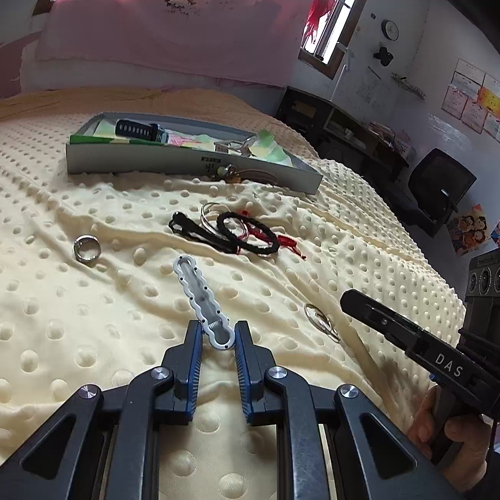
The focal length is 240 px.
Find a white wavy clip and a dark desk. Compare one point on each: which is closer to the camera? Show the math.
White wavy clip: at (202, 300), depth ≈ 12.6 cm
Dark desk: at (344, 127), depth ≈ 101.1 cm
Comparison: 12.6 < 101.1
Answer: white wavy clip
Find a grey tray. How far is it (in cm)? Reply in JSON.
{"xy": [183, 164], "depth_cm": 24.3}
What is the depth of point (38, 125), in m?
0.295
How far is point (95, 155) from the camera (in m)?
0.205
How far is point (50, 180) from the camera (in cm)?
19.0
